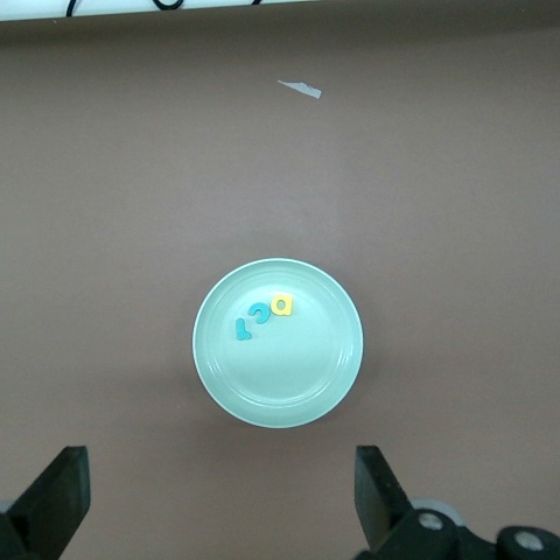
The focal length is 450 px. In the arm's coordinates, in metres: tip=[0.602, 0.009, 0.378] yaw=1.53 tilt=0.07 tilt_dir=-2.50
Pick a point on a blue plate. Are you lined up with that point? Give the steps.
Blue plate: at (278, 329)
Spot straight below the gripper: (257, 324)
Offset right in the picture ≈ 0.025 m
Offset up in the picture ≈ -0.006 m
Picture right, in the arm's axes = (cos(yaw), sin(yaw)) = (cos(1.53), sin(1.53)) = (0.041, 0.999)
Picture up, in the arm's axes = (-sin(yaw), cos(yaw)) = (-0.999, 0.041)
Move = offset right · picture right + offset up · picture up = 0.025 · (0.041, 0.999) + (-0.006) · (-0.999, 0.041) = (0.007, 0.025) m
New position = tip + move = (0.602, 0.009) + (0.007, 0.025) = (0.609, 0.034) m
Distance to move = √(0.007² + 0.025²) = 0.026 m
Lined up (within 0.02 m)? 0.026 ≥ 0.02, so no
